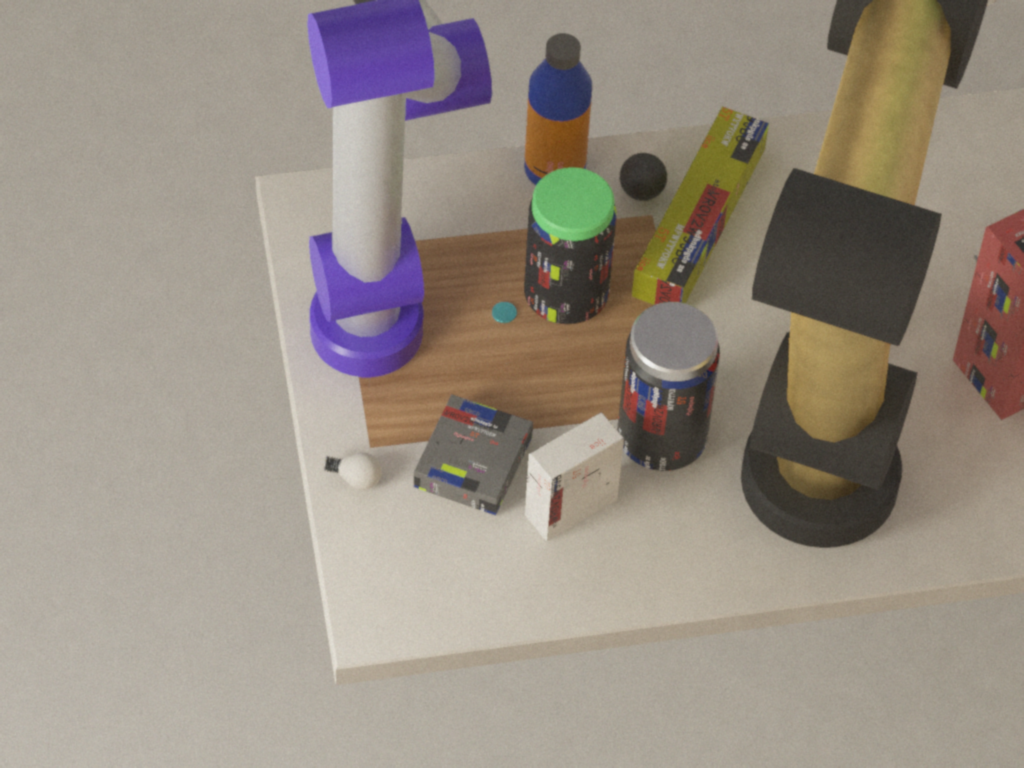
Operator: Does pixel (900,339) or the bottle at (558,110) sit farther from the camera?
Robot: the bottle at (558,110)
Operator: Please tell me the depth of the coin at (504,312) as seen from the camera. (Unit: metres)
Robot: 2.84 meters
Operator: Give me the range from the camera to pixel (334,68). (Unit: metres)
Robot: 2.44 meters
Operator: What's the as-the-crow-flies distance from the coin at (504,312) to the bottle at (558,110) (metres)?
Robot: 0.18 meters
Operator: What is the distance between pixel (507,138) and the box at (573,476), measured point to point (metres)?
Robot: 1.20 meters
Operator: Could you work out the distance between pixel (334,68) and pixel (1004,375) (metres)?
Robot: 0.66 meters
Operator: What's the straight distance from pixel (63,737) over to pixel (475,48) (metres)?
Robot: 0.99 meters
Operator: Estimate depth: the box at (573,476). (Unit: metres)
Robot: 2.65 meters
